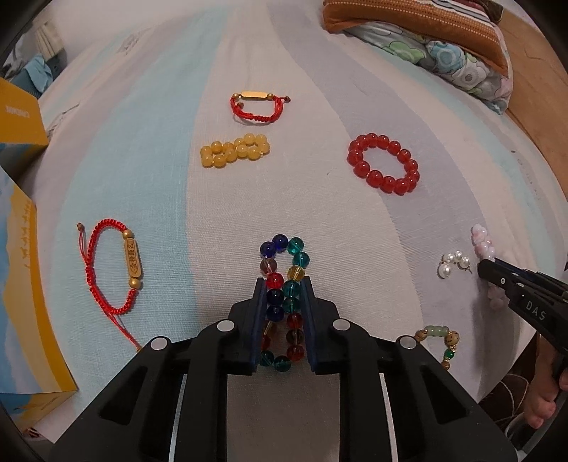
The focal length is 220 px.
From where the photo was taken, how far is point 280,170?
164 millimetres

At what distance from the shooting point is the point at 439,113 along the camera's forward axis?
0.27 meters

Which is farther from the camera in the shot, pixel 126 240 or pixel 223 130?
pixel 223 130

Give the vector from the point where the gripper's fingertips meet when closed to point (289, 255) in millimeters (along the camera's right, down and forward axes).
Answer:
(5, -21, 5)

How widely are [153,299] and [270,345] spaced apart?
0.255 ft

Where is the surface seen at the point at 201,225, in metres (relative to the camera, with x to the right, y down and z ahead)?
(-0.054, -0.006, 0.139)

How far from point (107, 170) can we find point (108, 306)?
0.13 metres

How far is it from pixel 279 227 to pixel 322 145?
91 millimetres

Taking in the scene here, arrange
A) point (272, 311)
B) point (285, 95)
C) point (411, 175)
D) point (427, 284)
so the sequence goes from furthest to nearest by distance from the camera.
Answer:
point (285, 95)
point (411, 175)
point (427, 284)
point (272, 311)

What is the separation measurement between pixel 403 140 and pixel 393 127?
0.02 meters

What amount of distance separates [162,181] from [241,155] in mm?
67

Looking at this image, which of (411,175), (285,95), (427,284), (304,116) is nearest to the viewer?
(427,284)

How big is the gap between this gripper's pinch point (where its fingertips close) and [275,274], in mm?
12

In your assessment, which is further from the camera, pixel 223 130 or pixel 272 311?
pixel 223 130

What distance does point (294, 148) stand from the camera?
0.18 m

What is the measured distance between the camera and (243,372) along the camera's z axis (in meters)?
0.06

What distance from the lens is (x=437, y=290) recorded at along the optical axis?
0.441ft

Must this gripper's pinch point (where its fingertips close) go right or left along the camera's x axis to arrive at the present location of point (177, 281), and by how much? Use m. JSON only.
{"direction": "left", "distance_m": 0.065}

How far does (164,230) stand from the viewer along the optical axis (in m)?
0.14

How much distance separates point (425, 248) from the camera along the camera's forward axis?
148mm

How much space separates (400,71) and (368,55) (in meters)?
0.10

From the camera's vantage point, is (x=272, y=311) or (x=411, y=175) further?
(x=411, y=175)

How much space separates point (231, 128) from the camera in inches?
7.17

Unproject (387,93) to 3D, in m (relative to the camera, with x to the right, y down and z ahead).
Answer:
(0.167, -0.223, 0.265)

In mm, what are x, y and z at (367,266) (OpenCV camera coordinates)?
(58, 22, 138)

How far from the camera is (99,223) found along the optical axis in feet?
0.41

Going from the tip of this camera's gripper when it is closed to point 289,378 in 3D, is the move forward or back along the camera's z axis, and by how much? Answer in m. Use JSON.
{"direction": "back", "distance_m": 0.024}
